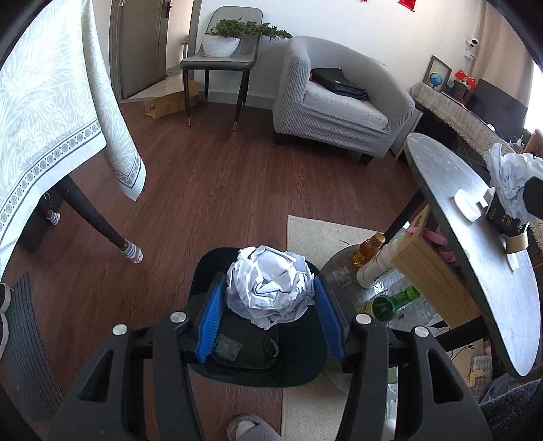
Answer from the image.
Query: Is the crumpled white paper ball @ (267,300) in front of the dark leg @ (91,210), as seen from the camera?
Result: yes
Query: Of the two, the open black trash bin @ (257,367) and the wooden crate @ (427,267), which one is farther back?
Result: open black trash bin
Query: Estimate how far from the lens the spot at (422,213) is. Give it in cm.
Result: 31.5
